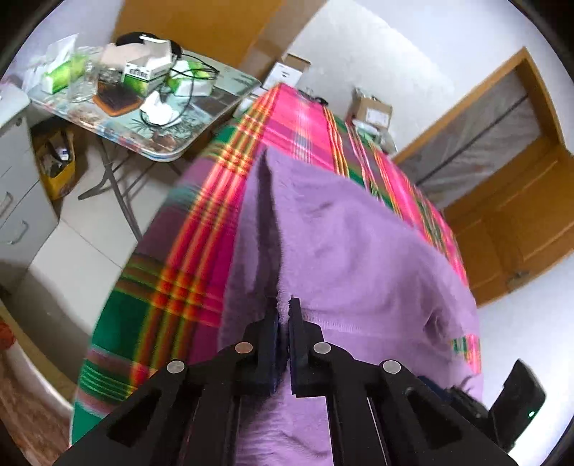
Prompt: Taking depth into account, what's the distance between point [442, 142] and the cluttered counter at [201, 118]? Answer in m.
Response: 1.727

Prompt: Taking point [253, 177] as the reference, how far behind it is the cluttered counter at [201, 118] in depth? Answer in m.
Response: 0.206

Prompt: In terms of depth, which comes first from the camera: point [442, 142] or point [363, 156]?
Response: point [363, 156]

